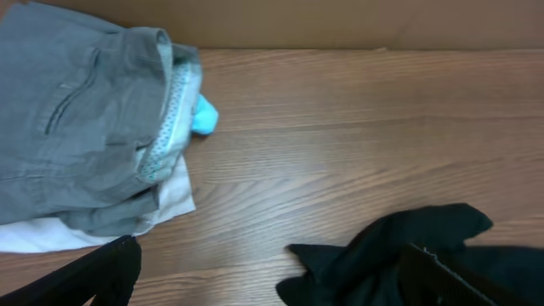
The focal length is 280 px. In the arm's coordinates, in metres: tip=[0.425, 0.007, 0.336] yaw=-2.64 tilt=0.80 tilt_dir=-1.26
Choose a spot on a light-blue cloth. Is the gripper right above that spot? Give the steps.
Light-blue cloth: pixel (206, 115)
Going straight down, the gripper lands at: (228, 246)
Gap right in the picture ≈ -0.044 m
Gap up in the picture ≈ 0.187 m
Picture right, in the arm's axes = (cos(yaw), sin(yaw)) = (cos(-2.64), sin(-2.64)) = (-0.877, -0.481)
Picture up, in the arm's axes = (-sin(yaw), cos(yaw)) = (0.481, -0.877)
Move = gap right × picture right + gap up × picture up = -0.044 × (-0.877, -0.481) + 0.187 × (0.481, -0.877) = (0.129, -0.143) m
Target = tip + move = (0.425, 0.007) + (0.129, -0.143) = (0.554, -0.136) m
Length of the move = √(0.129² + (-0.143)²) = 0.193 m
Lined up (within 0.02 m)? 0.193 ≥ 0.02, so no
